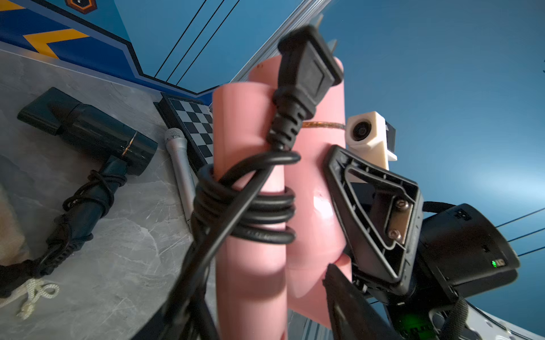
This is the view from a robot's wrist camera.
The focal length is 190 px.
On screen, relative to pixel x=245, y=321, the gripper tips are higher.
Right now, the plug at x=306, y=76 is 0.09 metres from the gripper tips.
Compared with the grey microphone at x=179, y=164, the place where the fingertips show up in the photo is lower.
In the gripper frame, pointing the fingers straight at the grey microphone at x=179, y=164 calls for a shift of 0.19 metres left and 0.10 metres down.
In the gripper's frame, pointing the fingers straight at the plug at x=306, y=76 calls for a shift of 0.02 metres right and 0.08 metres up.
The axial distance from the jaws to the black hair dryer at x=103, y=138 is 0.22 metres.
